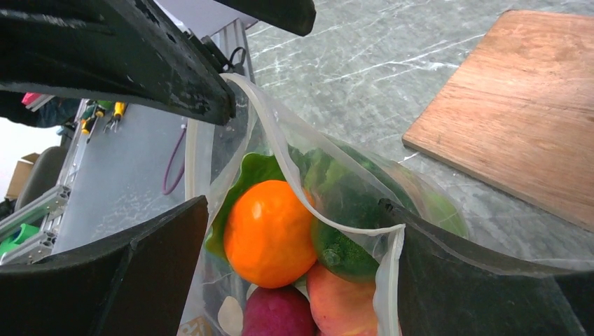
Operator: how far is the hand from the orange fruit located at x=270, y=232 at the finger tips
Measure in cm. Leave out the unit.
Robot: 4.8
